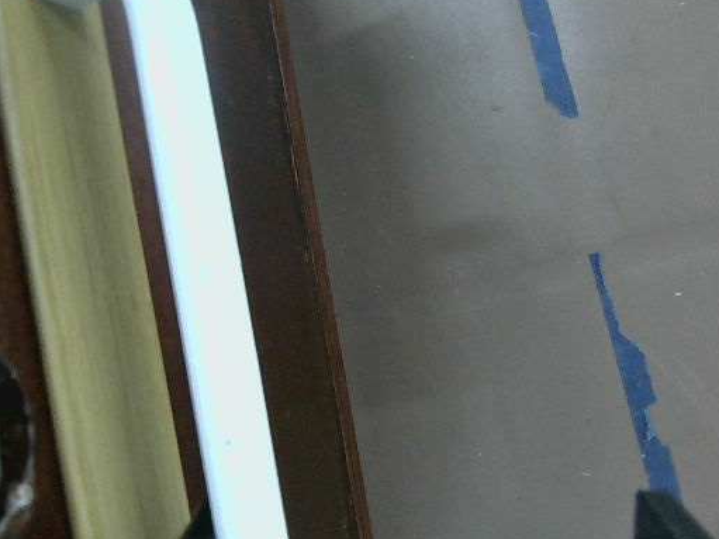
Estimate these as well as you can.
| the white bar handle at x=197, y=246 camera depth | 4.8 inches. |
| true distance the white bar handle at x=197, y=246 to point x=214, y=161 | 0.7 inches. |
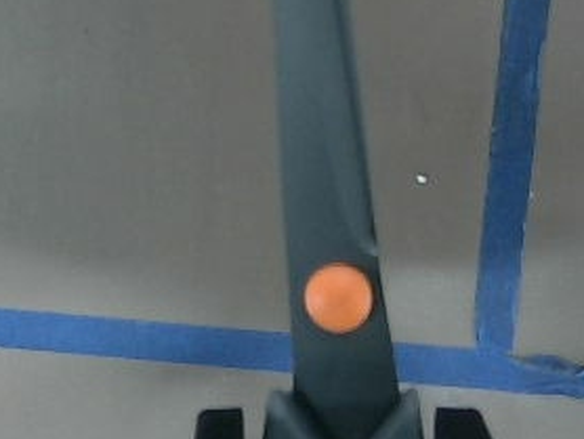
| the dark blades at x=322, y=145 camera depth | 6.0 inches. |
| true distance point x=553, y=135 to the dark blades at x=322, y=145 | 3.7 inches. |
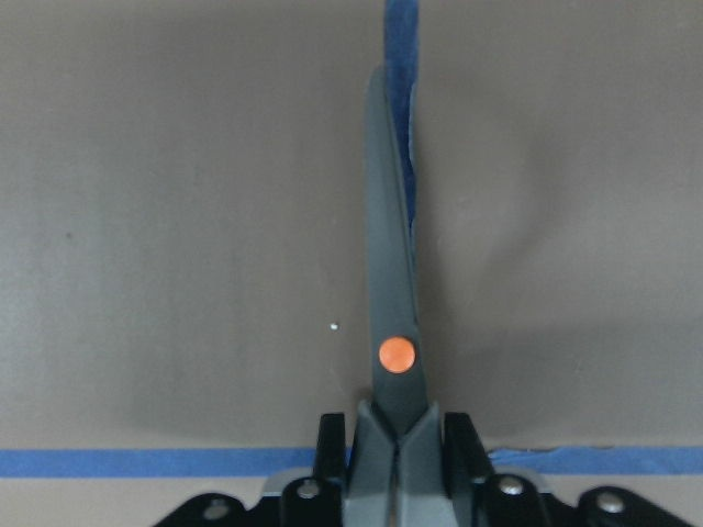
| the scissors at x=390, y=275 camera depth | 5.9 inches. |
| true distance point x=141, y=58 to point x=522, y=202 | 4.9 inches. |
